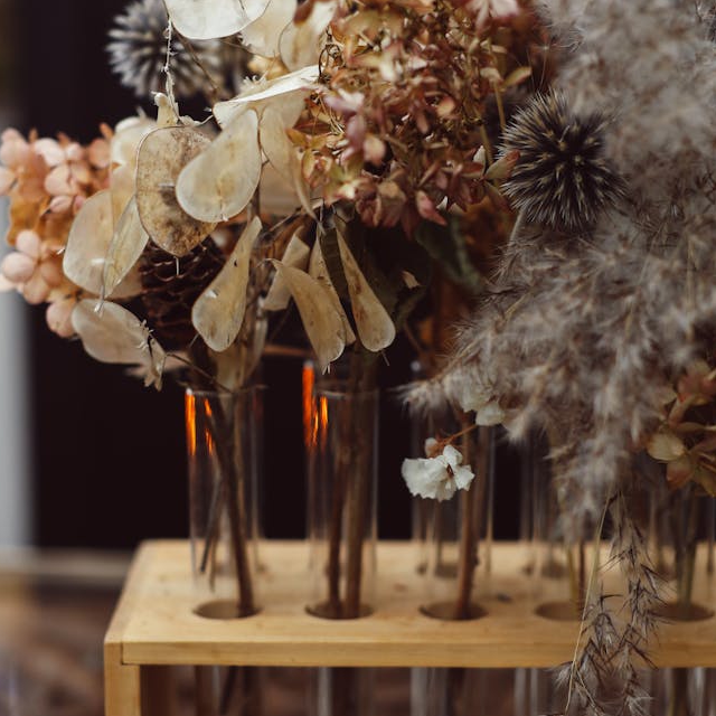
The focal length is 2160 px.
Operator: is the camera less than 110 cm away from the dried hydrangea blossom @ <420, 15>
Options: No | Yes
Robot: Yes
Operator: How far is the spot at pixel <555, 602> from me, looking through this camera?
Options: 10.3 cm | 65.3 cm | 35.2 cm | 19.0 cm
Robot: 65.3 cm
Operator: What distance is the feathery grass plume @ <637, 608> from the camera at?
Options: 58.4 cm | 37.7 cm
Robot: 58.4 cm
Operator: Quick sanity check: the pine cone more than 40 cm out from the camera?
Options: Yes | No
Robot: Yes
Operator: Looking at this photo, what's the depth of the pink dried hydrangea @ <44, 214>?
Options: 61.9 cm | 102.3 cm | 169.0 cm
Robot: 61.9 cm
